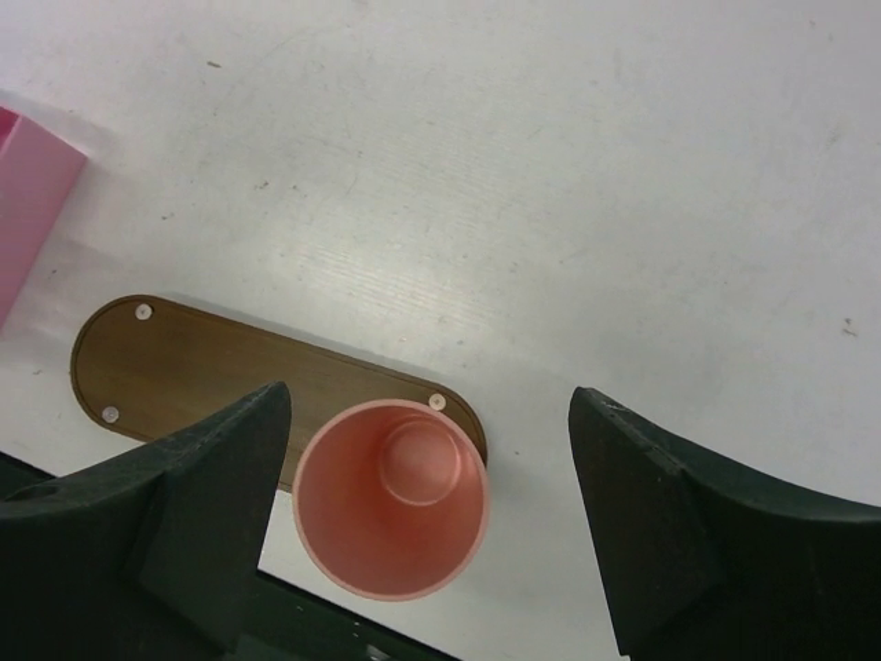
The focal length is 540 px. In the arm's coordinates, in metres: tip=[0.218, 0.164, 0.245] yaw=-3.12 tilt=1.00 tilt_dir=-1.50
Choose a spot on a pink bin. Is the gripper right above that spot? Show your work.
Pink bin: pixel (41, 165)
Spot straight below the gripper: (455, 398)
Error right in the image ≈ -0.306 m
Error up in the image ≈ 0.169 m
Image right, in the arm's axes = (cos(yaw), sin(yaw)) = (cos(-3.12), sin(-3.12)) = (-1.000, -0.022)
Image up, in the arm's axes = (-sin(yaw), cos(yaw)) = (0.022, -1.000)
Move = error right * image right + error up * image up = -0.306 * (-1.000, -0.022) + 0.169 * (0.022, -1.000) = (0.310, -0.162) m
Target = tip + move = (0.218, 0.164) + (0.310, -0.162) = (0.528, 0.002) m
Length of the move = sqrt(0.310^2 + (-0.162)^2) = 0.350 m
Lined up (within 0.02 m)? 0.350 >= 0.02, so no
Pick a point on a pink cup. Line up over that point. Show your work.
Pink cup: pixel (390, 482)
Spot straight below the gripper: (455, 398)
Error right in the image ≈ -0.044 m
Error up in the image ≈ -0.057 m
Image right, in the arm's axes = (cos(yaw), sin(yaw)) = (cos(-3.12), sin(-3.12)) = (-1.000, -0.022)
Image up, in the arm's axes = (-sin(yaw), cos(yaw)) = (0.022, -1.000)
Move = error right * image right + error up * image up = -0.044 * (-1.000, -0.022) + (-0.057) * (0.022, -1.000) = (0.043, 0.058) m
Target = tip + move = (0.218, 0.164) + (0.043, 0.058) = (0.261, 0.222) m
Length of the move = sqrt(0.043^2 + 0.058^2) = 0.072 m
Lined up before moving (within 0.02 m)? 0.072 >= 0.02, so no
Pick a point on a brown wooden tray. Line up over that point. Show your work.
Brown wooden tray: pixel (157, 364)
Spot straight below the gripper: (455, 398)
Error right in the image ≈ -0.214 m
Error up in the image ≈ 0.023 m
Image right, in the arm's axes = (cos(yaw), sin(yaw)) = (cos(-3.12), sin(-3.12)) = (-1.000, -0.022)
Image up, in the arm's axes = (-sin(yaw), cos(yaw)) = (0.022, -1.000)
Move = error right * image right + error up * image up = -0.214 * (-1.000, -0.022) + 0.023 * (0.022, -1.000) = (0.215, -0.018) m
Target = tip + move = (0.218, 0.164) + (0.215, -0.018) = (0.433, 0.146) m
Length of the move = sqrt(0.215^2 + (-0.018)^2) = 0.216 m
Lined up before moving (within 0.02 m)? 0.216 >= 0.02, so no
